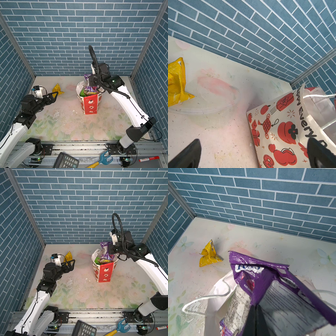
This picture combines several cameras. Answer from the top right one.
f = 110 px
In this wrist-cam shot, is the paper bag at [285, 125] on the left or the right side of the fingers? Reply in plain English. In the photo, the paper bag at [285, 125] is found to the right of the gripper.
Quick check: fingertips to the paper bag at [285, 125], along the approach axis, how far? Reply in plain English. To be level with the paper bag at [285, 125], the gripper must still advance 13.2 centimetres.
